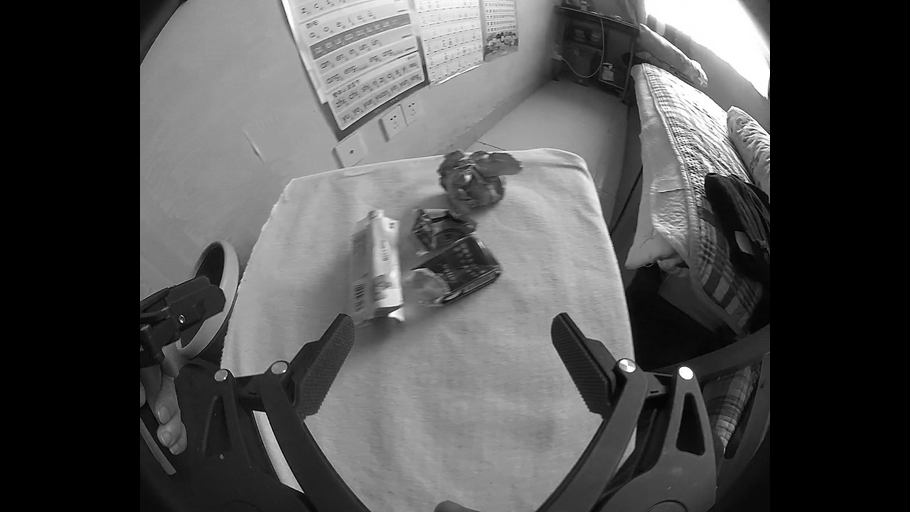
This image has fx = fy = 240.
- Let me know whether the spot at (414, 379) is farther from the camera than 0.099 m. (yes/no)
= yes
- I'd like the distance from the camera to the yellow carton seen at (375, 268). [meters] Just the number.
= 0.209
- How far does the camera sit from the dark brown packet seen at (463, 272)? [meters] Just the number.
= 0.238
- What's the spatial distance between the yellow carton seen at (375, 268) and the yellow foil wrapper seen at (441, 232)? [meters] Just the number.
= 0.083
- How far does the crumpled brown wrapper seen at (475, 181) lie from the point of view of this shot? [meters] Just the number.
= 0.263
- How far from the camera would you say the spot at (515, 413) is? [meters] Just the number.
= 0.174
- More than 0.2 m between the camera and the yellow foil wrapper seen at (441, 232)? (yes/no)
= yes
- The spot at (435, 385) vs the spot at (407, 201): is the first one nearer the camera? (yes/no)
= yes
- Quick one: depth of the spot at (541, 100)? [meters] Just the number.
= 1.346
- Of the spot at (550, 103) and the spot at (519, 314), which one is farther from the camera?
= spot at (550, 103)
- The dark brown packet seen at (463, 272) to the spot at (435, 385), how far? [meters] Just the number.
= 0.114
